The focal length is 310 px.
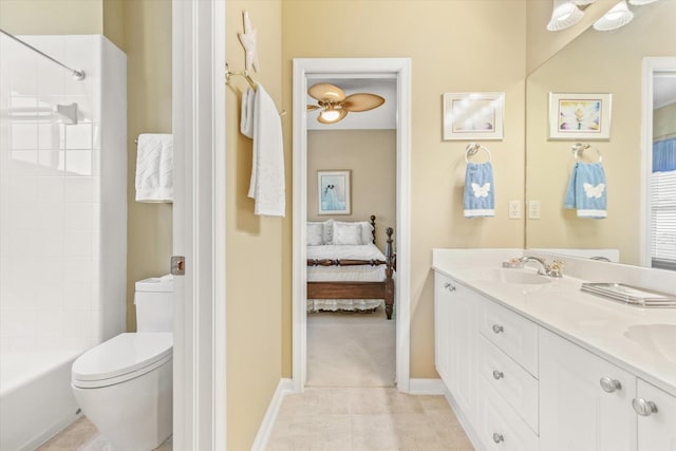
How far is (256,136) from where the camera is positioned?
1.27 meters

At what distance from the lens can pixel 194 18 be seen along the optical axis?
1.01m

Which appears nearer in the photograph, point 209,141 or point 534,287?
point 209,141

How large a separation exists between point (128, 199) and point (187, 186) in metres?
1.35

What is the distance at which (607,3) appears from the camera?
4.91ft

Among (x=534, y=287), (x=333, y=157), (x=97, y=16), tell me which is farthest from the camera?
(x=333, y=157)

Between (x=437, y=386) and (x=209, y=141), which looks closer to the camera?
(x=209, y=141)

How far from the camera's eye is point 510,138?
206 cm

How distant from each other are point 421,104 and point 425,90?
3.7 inches

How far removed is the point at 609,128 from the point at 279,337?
2.13 m

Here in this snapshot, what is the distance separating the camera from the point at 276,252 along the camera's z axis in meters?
1.95

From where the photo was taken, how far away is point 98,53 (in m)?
1.86

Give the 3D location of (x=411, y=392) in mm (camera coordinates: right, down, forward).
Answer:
(489, 1111, 2047)

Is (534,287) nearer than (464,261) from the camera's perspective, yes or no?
Yes

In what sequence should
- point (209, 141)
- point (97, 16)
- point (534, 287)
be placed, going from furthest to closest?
1. point (97, 16)
2. point (534, 287)
3. point (209, 141)

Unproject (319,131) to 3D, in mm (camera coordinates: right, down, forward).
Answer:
(-334, -1698, 5551)

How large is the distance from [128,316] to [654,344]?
252cm

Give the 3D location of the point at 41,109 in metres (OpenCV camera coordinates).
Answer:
(-1.83, -0.72, 1.90)

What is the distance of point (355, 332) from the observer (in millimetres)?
3180

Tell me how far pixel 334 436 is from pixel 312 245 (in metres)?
3.48

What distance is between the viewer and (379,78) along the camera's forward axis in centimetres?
218

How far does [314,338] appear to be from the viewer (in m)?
3.01

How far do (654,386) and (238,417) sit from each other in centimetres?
130
